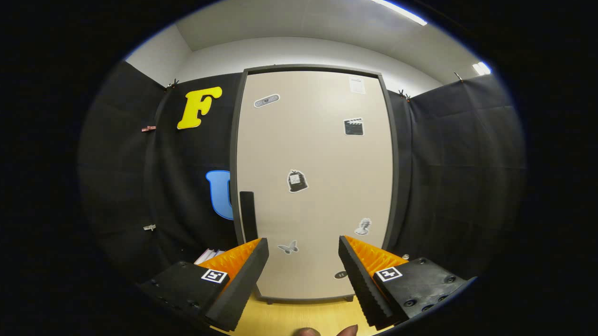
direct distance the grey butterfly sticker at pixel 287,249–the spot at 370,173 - 28 cm.
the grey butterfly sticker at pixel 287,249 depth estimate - 32 cm.
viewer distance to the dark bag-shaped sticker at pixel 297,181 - 33 cm.
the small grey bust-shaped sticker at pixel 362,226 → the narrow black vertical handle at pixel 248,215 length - 27 cm.
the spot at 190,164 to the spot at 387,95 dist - 99 cm.
